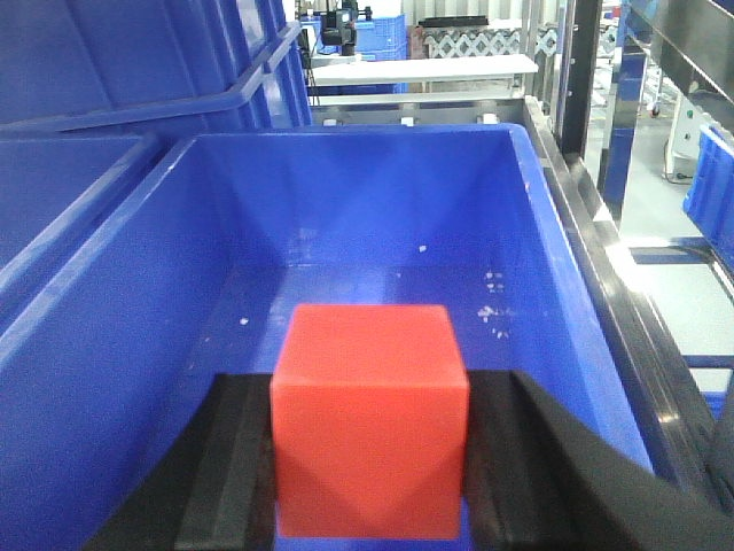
Q1. the camera and the red block less than 6 cm apart?
A1. No

